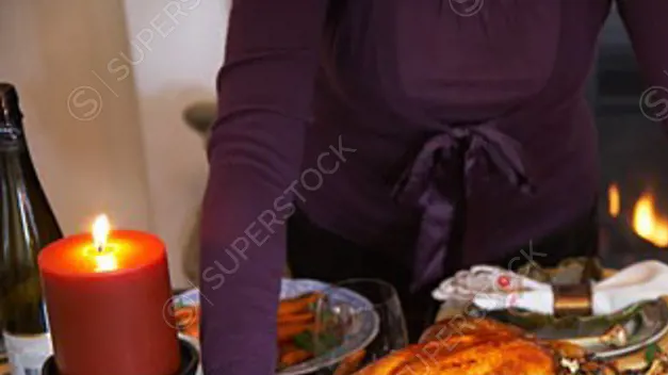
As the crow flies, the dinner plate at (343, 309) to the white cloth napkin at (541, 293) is 22 centimetres.
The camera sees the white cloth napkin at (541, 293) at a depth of 202 centimetres.
